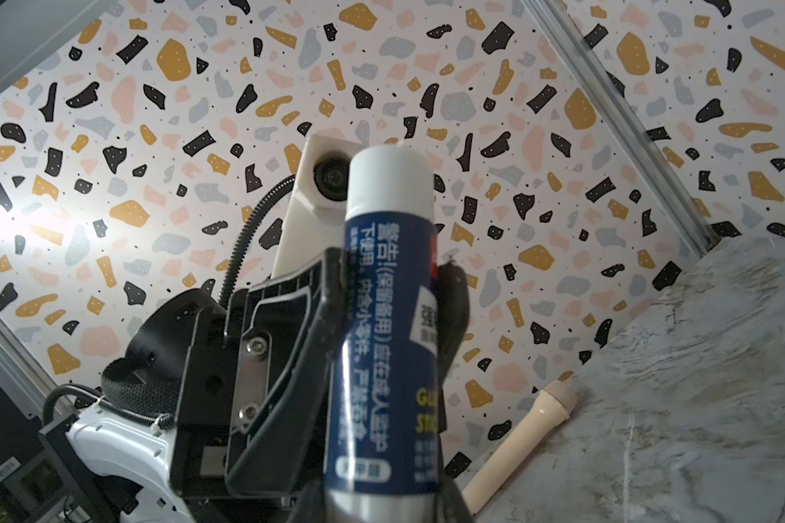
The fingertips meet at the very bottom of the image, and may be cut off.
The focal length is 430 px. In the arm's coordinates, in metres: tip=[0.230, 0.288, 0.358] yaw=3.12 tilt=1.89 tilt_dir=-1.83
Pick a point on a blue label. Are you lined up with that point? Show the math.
Blue label: at (386, 344)
Where the gripper would land if lowered vertically: (374, 501)
Error right in the picture: about 0.022 m
Error up in the picture: about -0.001 m
Picture right, in the arm's axes = (cos(yaw), sin(yaw)) = (cos(3.12), sin(3.12)) = (-1.000, 0.022)
Picture up, in the arm's axes = (-sin(yaw), cos(yaw)) = (-0.022, -1.000)
Move = error right * picture right + error up * picture up = 0.022 * (-1.000, 0.022) + (-0.001) * (-0.022, -1.000) = (-0.022, 0.001) m
Goal = tip + move = (0.230, 0.288) + (-0.022, 0.001) = (0.208, 0.289) m
Length of the move = sqrt((-0.022)^2 + 0.001^2) = 0.022 m
Lined up (within 0.02 m)? 0.022 >= 0.02, so no
